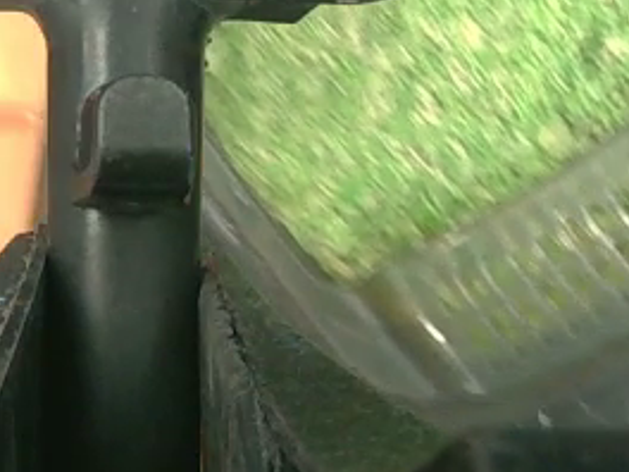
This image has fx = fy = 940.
<question>Work out how far pixel [10, 67] is from pixel [5, 270]. [inches] No need to be exact. Answer in JSON.</question>
<answer>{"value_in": 14}</answer>
<question>Find the distance between pixel [551, 148] and the camera. [inches] No need to be exact. Answer in JSON.</question>
<answer>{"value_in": 15}</answer>
<question>Could you tell me how far apart pixel [210, 301] and pixel [551, 148] really are? [inches] No need to be exact. Answer in JSON.</question>
<answer>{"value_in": 12}</answer>
<question>Which is more close to camera, pixel [10, 67] or pixel [5, 270]? Answer in JSON.</question>
<answer>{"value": "pixel [5, 270]"}</answer>
<question>Estimate the distance from the camera to pixel [465, 303]. [inches] No need to be exact. Answer in JSON.</question>
<answer>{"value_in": 14}</answer>
